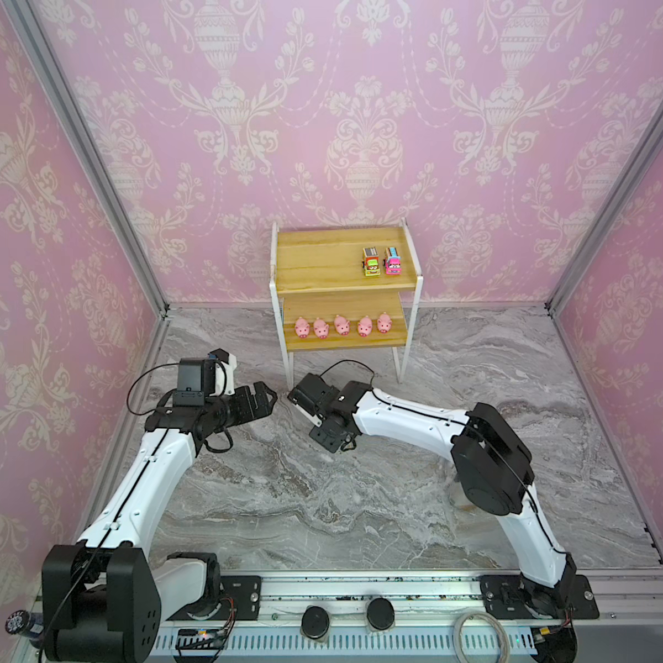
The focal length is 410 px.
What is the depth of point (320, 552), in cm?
80.8
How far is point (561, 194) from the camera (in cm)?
99.6
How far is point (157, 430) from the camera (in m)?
0.569
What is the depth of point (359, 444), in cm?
95.4
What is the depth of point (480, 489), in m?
0.539
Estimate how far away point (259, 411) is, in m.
0.764
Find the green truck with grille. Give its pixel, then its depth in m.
(371, 262), 0.810 m
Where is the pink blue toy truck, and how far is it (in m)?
(392, 263), 0.811 m
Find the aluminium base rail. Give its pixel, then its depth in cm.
(200, 598), 64.0 cm
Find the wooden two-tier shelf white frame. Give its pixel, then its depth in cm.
(341, 286), 81.2 cm
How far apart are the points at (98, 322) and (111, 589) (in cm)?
72.2
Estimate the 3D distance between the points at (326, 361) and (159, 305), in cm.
55.4
